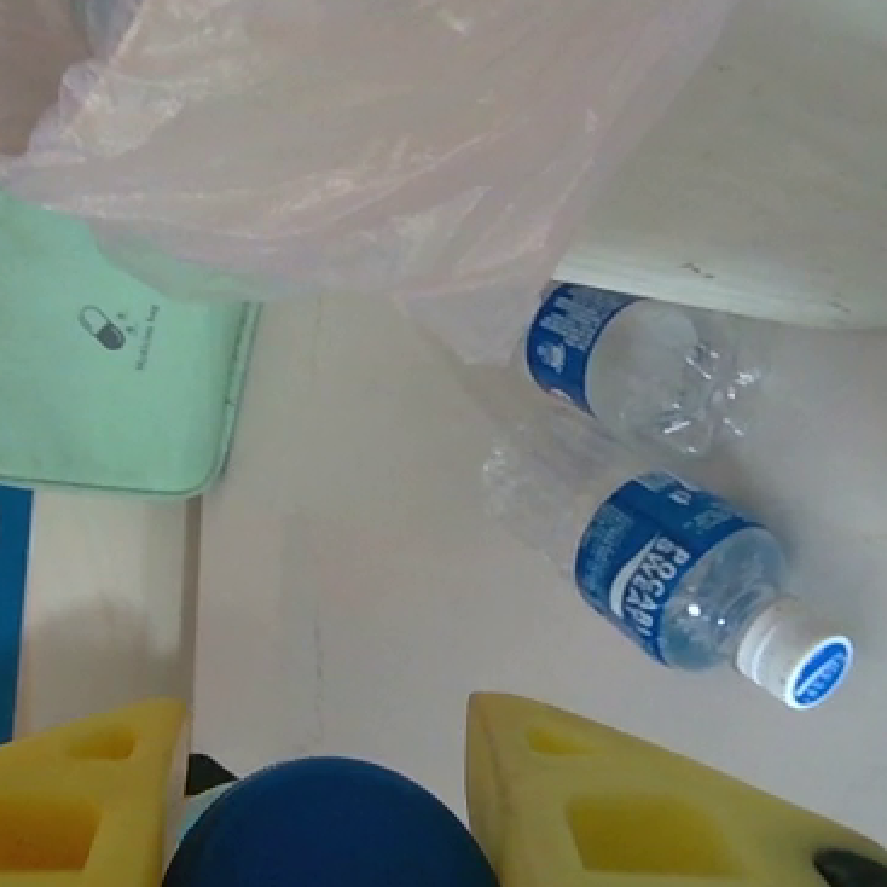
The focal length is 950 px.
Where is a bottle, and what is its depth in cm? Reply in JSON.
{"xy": [663, 559], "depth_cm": 33.2}
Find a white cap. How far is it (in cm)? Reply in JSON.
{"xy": [791, 651], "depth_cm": 30.4}
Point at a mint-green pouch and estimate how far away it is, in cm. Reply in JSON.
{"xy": [76, 378], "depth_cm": 71.2}
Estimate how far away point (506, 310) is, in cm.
17.9
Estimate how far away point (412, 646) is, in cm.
54.7
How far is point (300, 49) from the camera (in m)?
0.146
